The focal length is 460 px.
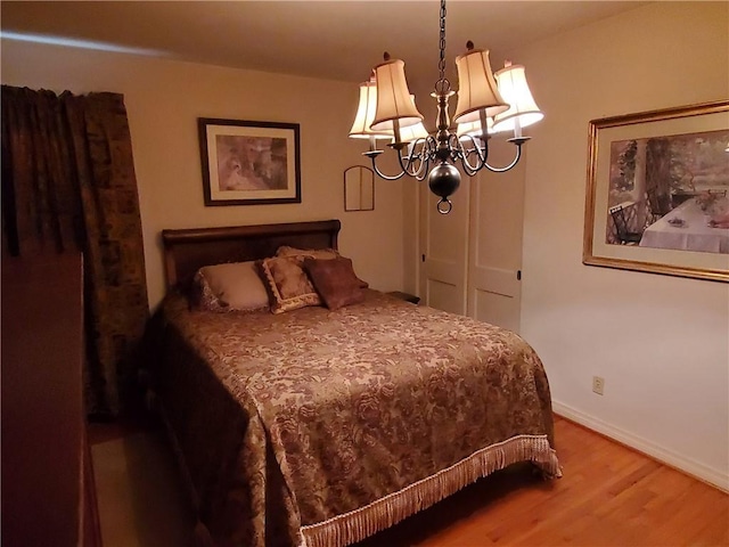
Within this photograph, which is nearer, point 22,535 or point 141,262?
point 22,535

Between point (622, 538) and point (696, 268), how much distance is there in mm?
1318

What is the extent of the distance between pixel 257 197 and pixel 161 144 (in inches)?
30.0

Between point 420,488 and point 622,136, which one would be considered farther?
point 622,136

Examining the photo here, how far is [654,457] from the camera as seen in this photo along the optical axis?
257cm

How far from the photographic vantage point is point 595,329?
2838 millimetres

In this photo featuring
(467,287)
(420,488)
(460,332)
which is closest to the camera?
(420,488)

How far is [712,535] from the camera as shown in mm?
2012

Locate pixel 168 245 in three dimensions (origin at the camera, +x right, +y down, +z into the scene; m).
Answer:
(-1.37, -0.19, 3.24)

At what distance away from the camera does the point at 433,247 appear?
4137mm

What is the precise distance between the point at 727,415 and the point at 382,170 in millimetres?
3048

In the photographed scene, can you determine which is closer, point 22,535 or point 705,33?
point 22,535

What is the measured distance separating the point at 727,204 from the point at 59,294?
2663mm

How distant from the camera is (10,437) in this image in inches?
20.3

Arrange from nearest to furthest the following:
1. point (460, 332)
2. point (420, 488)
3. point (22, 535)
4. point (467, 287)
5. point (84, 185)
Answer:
point (22, 535) → point (420, 488) → point (460, 332) → point (84, 185) → point (467, 287)

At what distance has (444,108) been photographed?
1775mm

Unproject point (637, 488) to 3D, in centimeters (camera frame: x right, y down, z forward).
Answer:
(137, 108, 233)

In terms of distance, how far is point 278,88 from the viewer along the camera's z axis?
3.59 metres

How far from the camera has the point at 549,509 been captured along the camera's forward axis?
2.18 metres

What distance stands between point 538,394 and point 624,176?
1.29 m

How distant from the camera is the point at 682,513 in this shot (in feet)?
7.05

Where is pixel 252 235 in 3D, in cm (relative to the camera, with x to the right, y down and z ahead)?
(-85, -29, 353)

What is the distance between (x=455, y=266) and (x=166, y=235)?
7.39ft
